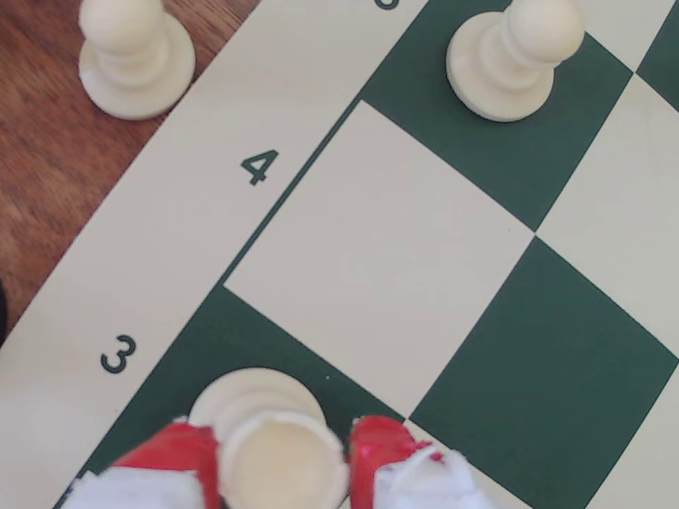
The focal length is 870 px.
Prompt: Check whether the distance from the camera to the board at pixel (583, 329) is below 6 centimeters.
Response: No

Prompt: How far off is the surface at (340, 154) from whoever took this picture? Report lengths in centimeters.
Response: 13.5 centimeters

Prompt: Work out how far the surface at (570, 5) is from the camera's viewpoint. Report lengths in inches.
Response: 4.4 inches

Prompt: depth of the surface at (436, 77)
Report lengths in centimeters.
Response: 13.7 centimeters

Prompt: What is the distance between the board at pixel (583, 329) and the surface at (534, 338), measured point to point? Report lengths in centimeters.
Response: 0.9 centimeters

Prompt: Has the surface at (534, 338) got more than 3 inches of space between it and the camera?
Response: Yes

